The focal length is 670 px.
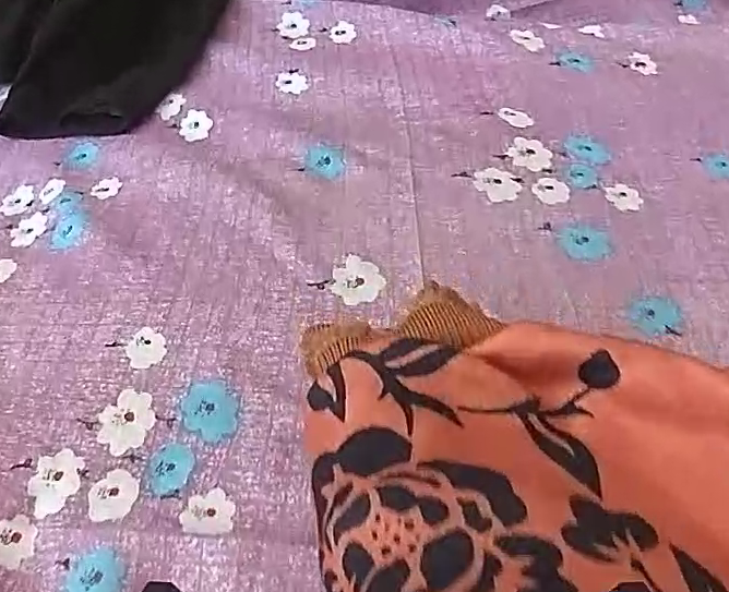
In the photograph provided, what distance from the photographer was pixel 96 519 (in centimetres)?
19.5

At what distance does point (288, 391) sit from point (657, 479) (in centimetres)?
12.8

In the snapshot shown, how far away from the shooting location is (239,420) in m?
0.221

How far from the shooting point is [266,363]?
0.788 feet

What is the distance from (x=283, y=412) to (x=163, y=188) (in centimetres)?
16.5

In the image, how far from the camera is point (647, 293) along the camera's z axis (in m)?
0.251

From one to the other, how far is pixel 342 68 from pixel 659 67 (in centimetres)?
20.0

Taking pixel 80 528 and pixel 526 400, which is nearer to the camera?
pixel 526 400

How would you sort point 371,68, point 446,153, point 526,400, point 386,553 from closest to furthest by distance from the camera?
point 386,553
point 526,400
point 446,153
point 371,68

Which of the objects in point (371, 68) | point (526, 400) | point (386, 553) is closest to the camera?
point (386, 553)

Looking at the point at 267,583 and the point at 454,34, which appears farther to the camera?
the point at 454,34

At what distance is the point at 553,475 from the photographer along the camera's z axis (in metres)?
0.144

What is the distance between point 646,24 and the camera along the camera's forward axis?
42.3 centimetres

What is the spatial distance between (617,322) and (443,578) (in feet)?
0.503

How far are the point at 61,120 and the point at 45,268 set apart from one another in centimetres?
14.3

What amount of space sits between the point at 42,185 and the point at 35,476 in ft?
0.667

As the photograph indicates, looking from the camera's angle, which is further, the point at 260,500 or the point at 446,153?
the point at 446,153

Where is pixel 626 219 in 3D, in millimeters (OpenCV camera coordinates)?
(117, -38, 286)

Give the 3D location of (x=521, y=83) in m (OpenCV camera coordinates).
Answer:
(0.090, -0.128, 0.373)

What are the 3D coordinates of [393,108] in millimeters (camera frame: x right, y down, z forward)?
(15, -105, 364)

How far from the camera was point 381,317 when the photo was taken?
252mm

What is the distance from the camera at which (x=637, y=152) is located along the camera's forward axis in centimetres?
32.5

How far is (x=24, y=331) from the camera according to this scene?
266mm
